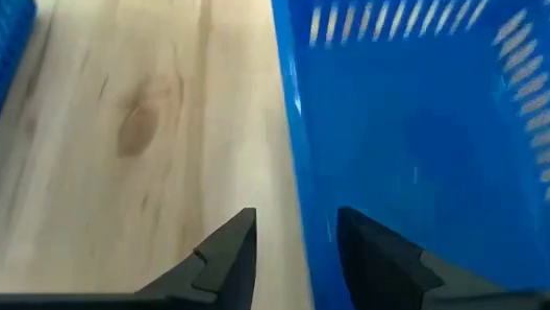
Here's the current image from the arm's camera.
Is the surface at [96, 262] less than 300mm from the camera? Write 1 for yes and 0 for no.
1
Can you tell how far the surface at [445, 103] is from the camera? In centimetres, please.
16.3cm.
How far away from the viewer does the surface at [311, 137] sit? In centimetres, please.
15.5cm.
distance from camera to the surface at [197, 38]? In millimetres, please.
177mm.
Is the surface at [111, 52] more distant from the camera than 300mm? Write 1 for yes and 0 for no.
0
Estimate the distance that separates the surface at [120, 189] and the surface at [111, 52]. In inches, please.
2.9in.
